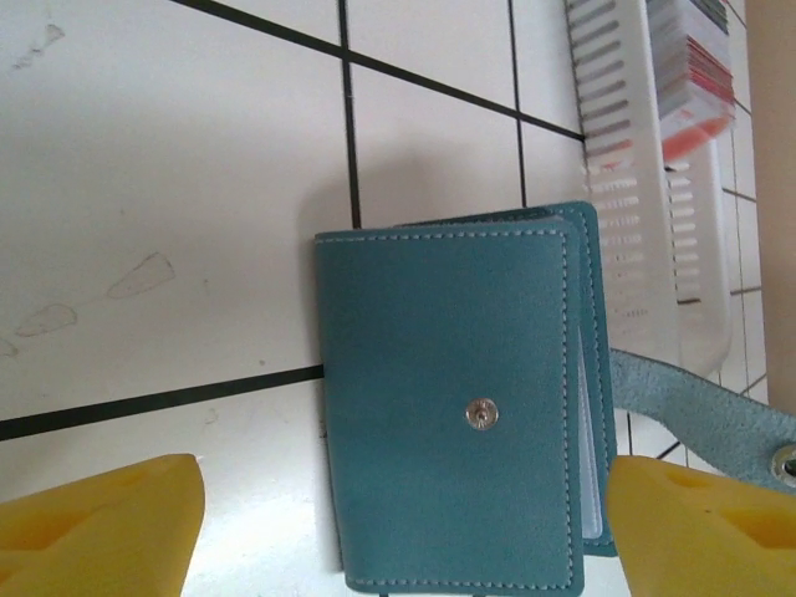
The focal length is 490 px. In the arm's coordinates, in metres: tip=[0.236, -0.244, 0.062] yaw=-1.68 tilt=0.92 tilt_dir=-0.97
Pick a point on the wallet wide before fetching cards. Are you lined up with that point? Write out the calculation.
Wallet wide before fetching cards: pixel (448, 336)
Spot straight below the gripper: (259, 439)
Gap right in the picture ≈ 0.034 m
Gap up in the picture ≈ 0.028 m
Picture right, in the arm's axes = (cos(yaw), sin(yaw)) = (cos(-1.68), sin(-1.68)) = (-0.109, -0.994)
Picture up, in the arm's axes = (-sin(yaw), cos(yaw)) = (0.994, -0.109)
Move = gap right * picture right + gap up * picture up = 0.034 * (-0.109, -0.994) + 0.028 * (0.994, -0.109) = (0.024, -0.037) m
Goal = tip + move = (0.236, -0.244) + (0.024, -0.037) = (0.260, -0.281) m
Distance to move = sqrt(0.024^2 + (-0.037)^2) = 0.044 m
Lined up (within 0.02 m)? 0.044 >= 0.02, so no
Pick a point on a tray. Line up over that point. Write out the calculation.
Tray: pixel (622, 187)
Spot straight below the gripper: (259, 439)
Gap right in the picture ≈ 0.188 m
Gap up in the picture ≈ 0.105 m
Picture right, in the arm's axes = (cos(yaw), sin(yaw)) = (cos(-1.68), sin(-1.68)) = (-0.109, -0.994)
Picture up, in the arm's axes = (-sin(yaw), cos(yaw)) = (0.994, -0.109)
Move = gap right * picture right + gap up * picture up = 0.188 * (-0.109, -0.994) + 0.105 * (0.994, -0.109) = (0.084, -0.198) m
Goal = tip + move = (0.236, -0.244) + (0.084, -0.198) = (0.320, -0.442) m
Distance to move = sqrt(0.084^2 + (-0.198)^2) = 0.215 m
Lined up already (within 0.02 m)? 0.215 >= 0.02, so no
